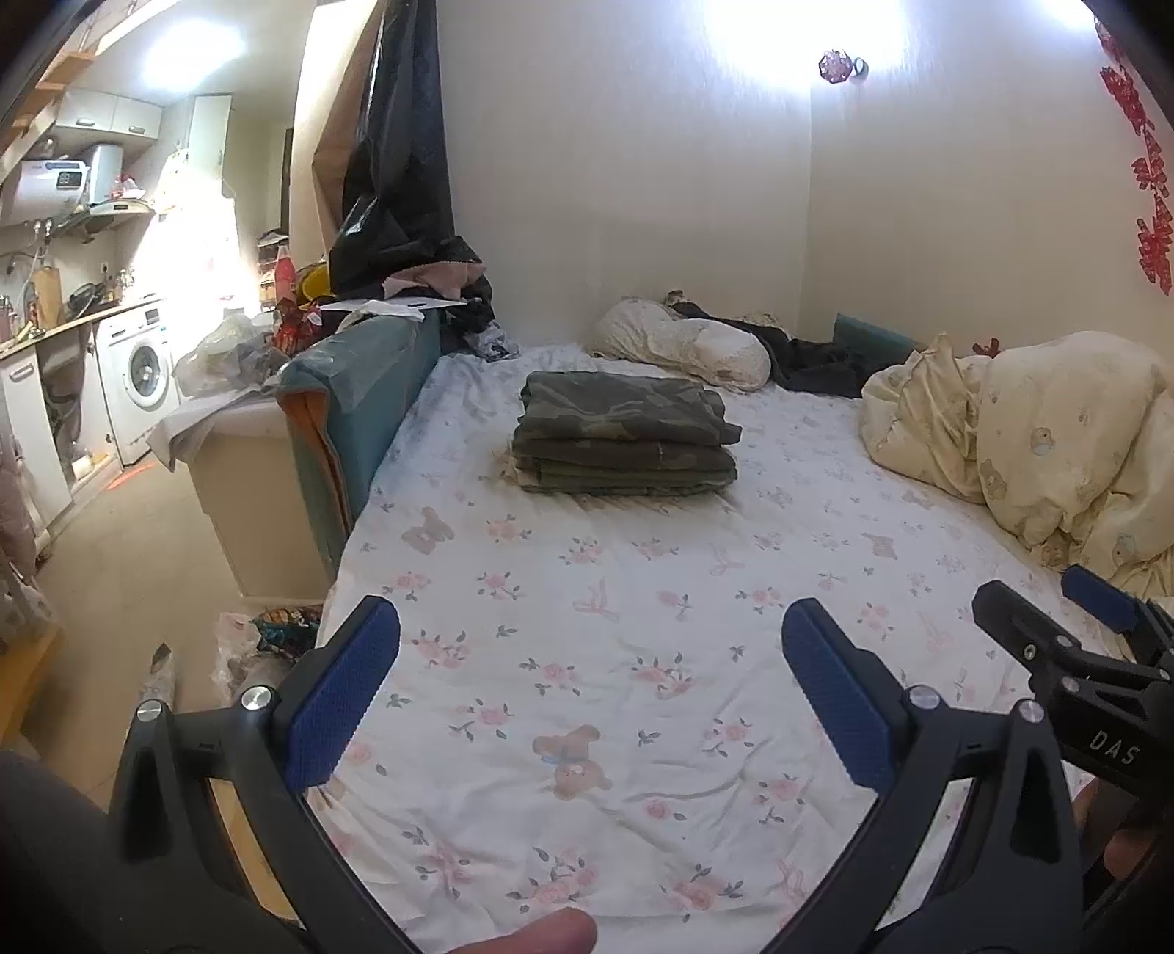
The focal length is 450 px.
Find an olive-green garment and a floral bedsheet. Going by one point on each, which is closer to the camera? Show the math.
Olive-green garment: at (617, 455), depth ≈ 57.0 cm
Floral bedsheet: at (593, 726), depth ≈ 30.8 cm
Depths: 30.8 < 57.0
Answer: floral bedsheet
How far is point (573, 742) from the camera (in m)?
0.293
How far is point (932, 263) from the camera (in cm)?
101.7
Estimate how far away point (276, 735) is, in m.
0.055
